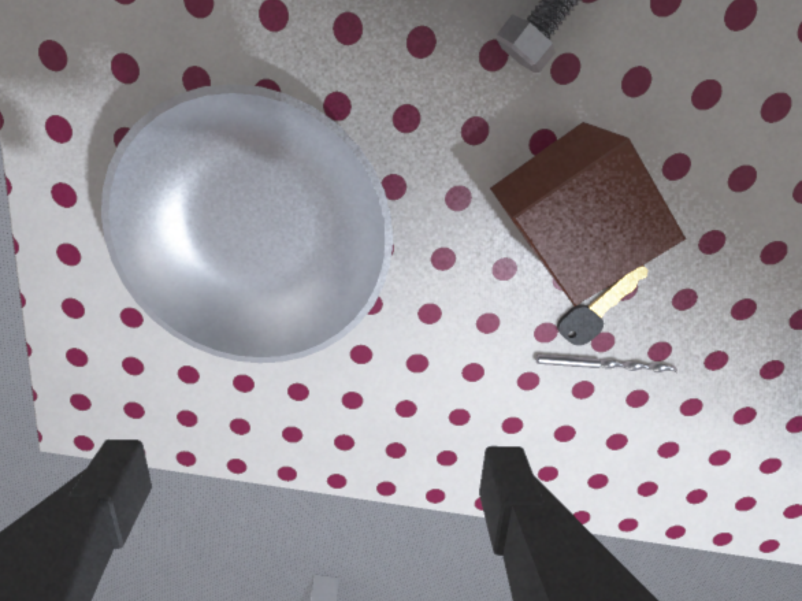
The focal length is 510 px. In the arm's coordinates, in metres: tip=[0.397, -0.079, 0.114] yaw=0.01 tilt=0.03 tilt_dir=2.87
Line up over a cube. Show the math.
Cube: pixel (589, 210)
Spot straight below the gripper: (349, 255)
Error right in the picture ≈ 0.085 m
Error up in the picture ≈ 0.033 m
Picture right, in the arm's axes = (cos(yaw), sin(yaw)) = (cos(0.01), sin(0.01)) = (1.000, 0.010)
Picture up, in the arm's axes = (-sin(yaw), cos(yaw)) = (-0.010, 1.000)
Move = error right · picture right + error up · picture up = 0.085 · (1.000, 0.010) + 0.033 · (-0.010, 1.000) = (0.085, 0.034) m
Goal = tip + move = (0.397, -0.079) + (0.085, 0.034) = (0.482, -0.045) m
Length of the move = √(0.085² + 0.034²) = 0.092 m
Lined up before the move (within 0.02 m)? 0.092 ≥ 0.02, so no
